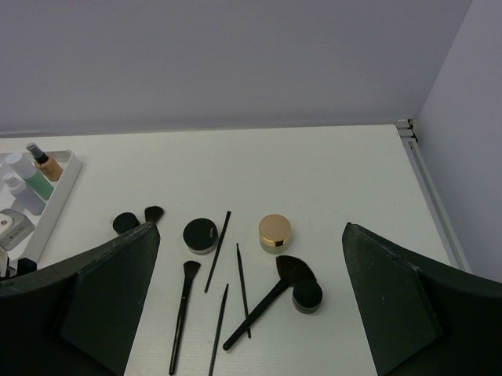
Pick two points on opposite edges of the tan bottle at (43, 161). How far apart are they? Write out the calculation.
Physical size ≈ 9.0 cm
Edges: (27, 145), (60, 177)
Size in the image = √((60 − 27)² + (177 − 145)²) = 46 px
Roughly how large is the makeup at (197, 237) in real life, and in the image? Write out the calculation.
Physical size ≈ 6.0 cm
Edges: (185, 244), (216, 228)
Size in the image = √((216 − 185)² + (244 − 228)²) = 35 px
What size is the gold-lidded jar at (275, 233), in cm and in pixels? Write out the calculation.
Physical size ≈ 6.9 cm
Edges: (275, 214), (275, 254)
Size in the image = 254 − 214 = 40 px
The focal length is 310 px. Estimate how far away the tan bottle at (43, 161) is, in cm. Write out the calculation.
Distance = focal length × physical size / size in the image = 310 × 9.0 / 46 = 60.7 cm
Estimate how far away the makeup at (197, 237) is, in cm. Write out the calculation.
Distance = focal length × physical size / size in the image = 310 × 6.0 / 35 = 53.1 cm
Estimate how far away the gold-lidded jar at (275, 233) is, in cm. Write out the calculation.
Distance = focal length × physical size / size in the image = 310 × 6.9 / 40 = 53.5 cm
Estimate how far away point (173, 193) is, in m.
0.640
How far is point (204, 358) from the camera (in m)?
0.451
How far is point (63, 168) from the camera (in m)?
0.698
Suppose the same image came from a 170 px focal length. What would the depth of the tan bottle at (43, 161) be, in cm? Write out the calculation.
Distance = focal length × physical size / size in the image = 170 × 9.0 / 46 = 33.3 cm
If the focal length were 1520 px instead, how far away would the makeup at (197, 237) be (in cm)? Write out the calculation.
Distance = focal length × physical size / size in the image = 1520 × 6.0 / 35 = 260.6 cm
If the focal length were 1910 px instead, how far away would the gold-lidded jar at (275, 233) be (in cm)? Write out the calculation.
Distance = focal length × physical size / size in the image = 1910 × 6.9 / 40 = 329.5 cm
